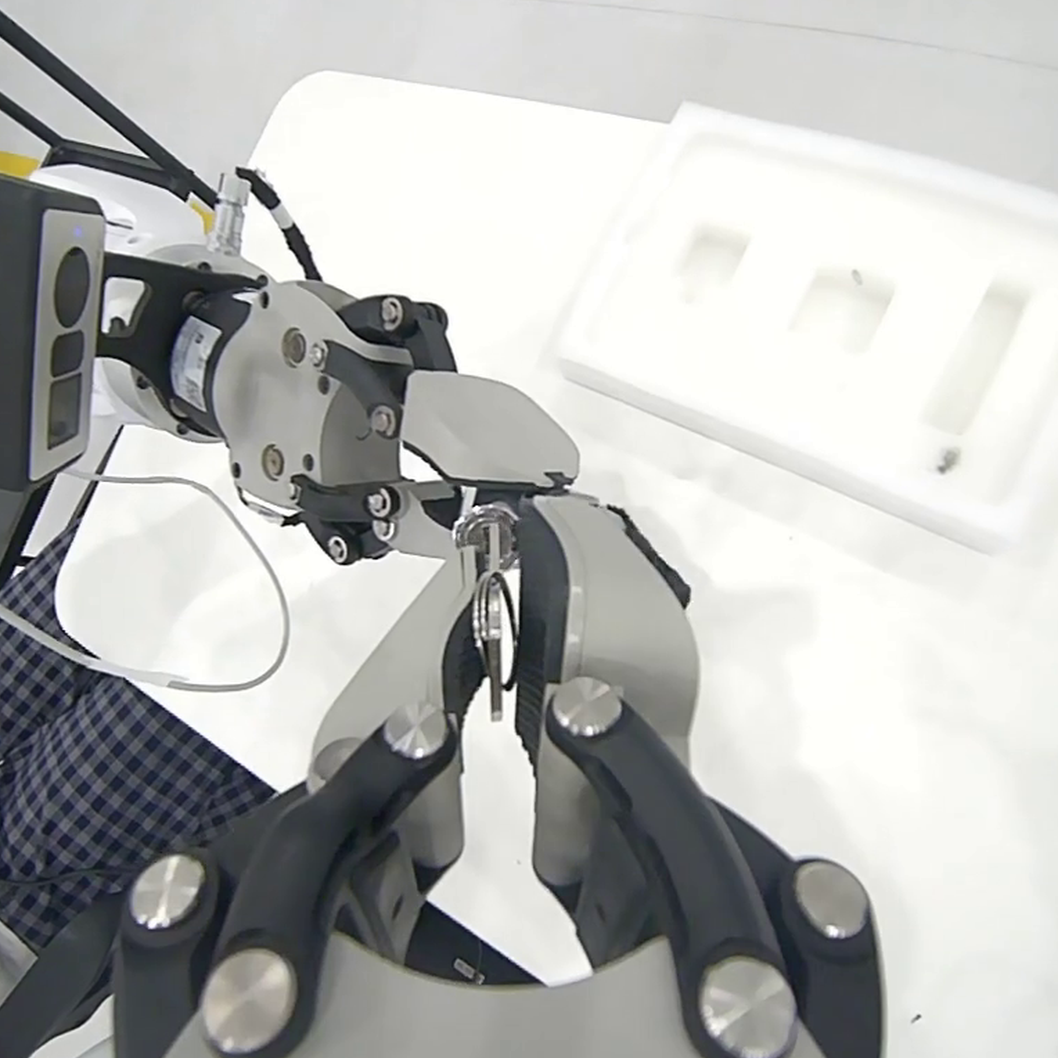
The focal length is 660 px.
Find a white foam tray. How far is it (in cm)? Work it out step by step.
Pixel: (898, 328)
Endpoints: (787, 468), (916, 157)
Size in pixels = sqrt((916 - 787)^2 + (468 - 157)^2) = 337 px
Real size: about 21.4 cm
Distance = focal length * real size / size in pixels = 660 * 21.4 / 337 = 41.9 cm
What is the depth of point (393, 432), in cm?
19.3
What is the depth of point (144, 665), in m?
0.587
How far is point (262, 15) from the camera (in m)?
1.541
